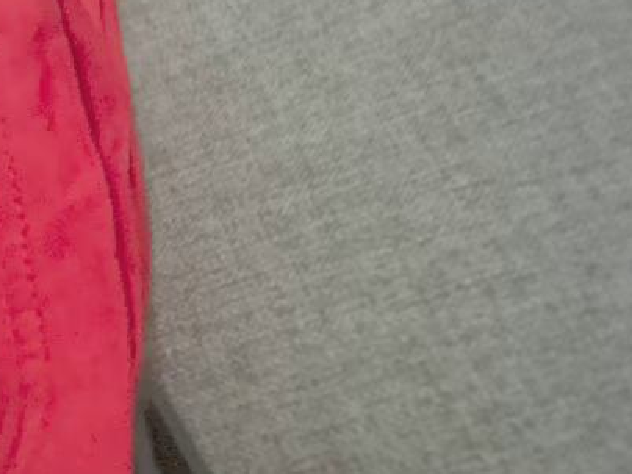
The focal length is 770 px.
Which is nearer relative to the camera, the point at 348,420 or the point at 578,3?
the point at 348,420

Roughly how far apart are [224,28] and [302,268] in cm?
5.1

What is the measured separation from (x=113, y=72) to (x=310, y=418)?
6.9 cm

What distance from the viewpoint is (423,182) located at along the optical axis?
0.380ft

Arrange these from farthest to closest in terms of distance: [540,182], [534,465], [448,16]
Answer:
[448,16] > [540,182] > [534,465]

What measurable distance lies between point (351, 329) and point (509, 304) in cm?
1.8

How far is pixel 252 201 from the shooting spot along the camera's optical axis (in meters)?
0.12

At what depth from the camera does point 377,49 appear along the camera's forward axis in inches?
5.19

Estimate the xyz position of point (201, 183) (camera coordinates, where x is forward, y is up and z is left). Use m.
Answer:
(0.118, 0.008, 0.017)

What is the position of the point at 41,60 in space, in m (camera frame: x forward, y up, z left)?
(0.126, 0.030, 0.044)

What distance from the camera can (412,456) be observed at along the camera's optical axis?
0.306 ft

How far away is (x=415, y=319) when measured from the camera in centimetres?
10.4

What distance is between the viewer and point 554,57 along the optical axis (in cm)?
12.9

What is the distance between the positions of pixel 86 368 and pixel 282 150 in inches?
1.74

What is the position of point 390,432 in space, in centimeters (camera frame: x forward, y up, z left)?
(9.5, -2.3, -0.9)

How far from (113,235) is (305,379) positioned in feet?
0.11

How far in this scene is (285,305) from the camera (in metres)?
0.10

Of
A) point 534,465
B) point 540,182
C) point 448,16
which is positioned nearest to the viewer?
point 534,465

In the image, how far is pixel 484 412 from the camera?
0.10 meters

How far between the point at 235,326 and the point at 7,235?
0.04 meters

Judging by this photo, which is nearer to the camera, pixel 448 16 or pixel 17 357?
pixel 17 357

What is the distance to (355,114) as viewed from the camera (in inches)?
4.88

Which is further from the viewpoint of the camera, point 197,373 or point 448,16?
point 448,16
